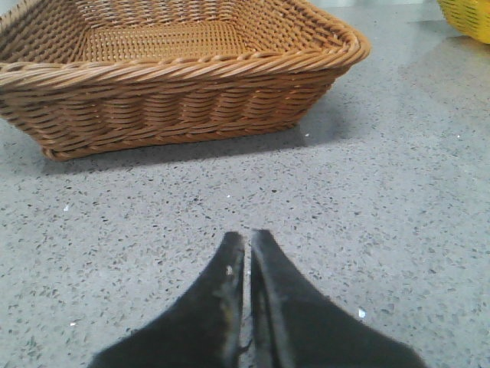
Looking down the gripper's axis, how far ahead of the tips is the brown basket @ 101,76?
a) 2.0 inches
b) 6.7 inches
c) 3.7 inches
c
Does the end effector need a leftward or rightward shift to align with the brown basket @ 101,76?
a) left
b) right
a
